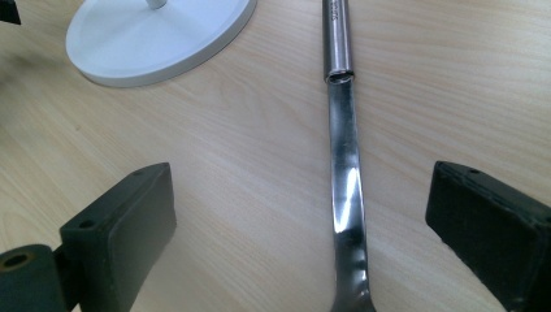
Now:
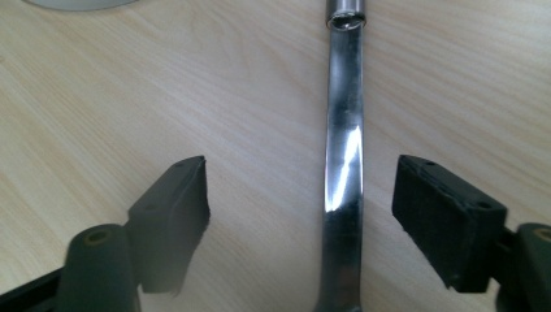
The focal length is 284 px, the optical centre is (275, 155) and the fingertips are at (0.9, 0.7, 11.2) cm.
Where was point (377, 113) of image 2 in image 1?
[371, 144]
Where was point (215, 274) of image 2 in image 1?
[247, 281]
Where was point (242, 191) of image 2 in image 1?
[267, 213]
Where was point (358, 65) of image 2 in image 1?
[351, 109]
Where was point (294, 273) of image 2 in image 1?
[314, 277]
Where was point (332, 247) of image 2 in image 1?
[344, 254]
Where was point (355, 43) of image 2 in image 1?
[348, 92]
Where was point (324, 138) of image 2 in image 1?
[329, 168]
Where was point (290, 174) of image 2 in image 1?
[306, 198]
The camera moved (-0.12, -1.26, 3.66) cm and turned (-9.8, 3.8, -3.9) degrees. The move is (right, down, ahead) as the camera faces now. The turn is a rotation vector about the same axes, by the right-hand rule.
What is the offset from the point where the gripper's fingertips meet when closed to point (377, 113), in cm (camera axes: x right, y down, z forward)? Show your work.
Same point in image 1: (371, 144)
Lens distortion: small
With the camera's turn undone = (371, 144) rotated by (9.8, -3.8, 3.9) degrees = (354, 101)
Disparity in x = 354 - 377 = -23 px
Pixels from centre = 354 - 275 = 79 px
Depth = (focal length × move right - pixels from centre × move ahead) / disparity = (284 × (-0.12) - 79 × 3.66) / (-23) = (-34.08 - 289.14) / (-23) = -323.22 / (-23) = 14.1 cm
Right of the camera = (x - centre x) × depth / focal length = (377 - 275) × 14.1 / 284 = 5.1 cm
Down from the camera = (y - centre y) × depth / focal length = (113 - 155) × 14.1 / 284 = -2.1 cm
From the fingertips = (right, down, depth) - fingertips = (5.1, -2.1, 14.1) - (0.9, 0.7, 11.2) = (4.2, -2.8, 2.9) cm
Is that point where the fingertips would close? no
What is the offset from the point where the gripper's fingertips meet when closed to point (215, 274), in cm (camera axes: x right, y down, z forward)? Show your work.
Same point in image 1: (247, 281)
Lens distortion: small
With the camera's turn undone = (247, 281) rotated by (9.8, -3.8, 3.9) degrees = (223, 225)
Disparity in y = 225 - 274 = -49 px
Pixels from centre = 225 - 155 = 70 px
Depth = (focal length × move down - pixels from centre × move ahead) / disparity = (284 × (-1.26) - 70 × 3.66) / (-49) = (-357.84 - 256.2) / (-49) = -614.04 / (-49) = 12.5 cm
Right of the camera = (x - centre x) × depth / focal length = (215 - 275) × 12.5 / 284 = -2.6 cm
Down from the camera = (y - centre y) × depth / focal length = (274 - 155) × 12.5 / 284 = 5.2 cm
From the fingertips = (right, down, depth) - fingertips = (-2.6, 5.2, 12.5) - (0.9, 0.7, 11.2) = (-3.5, 4.5, 1.3) cm
Is that point where the fingertips would close? no
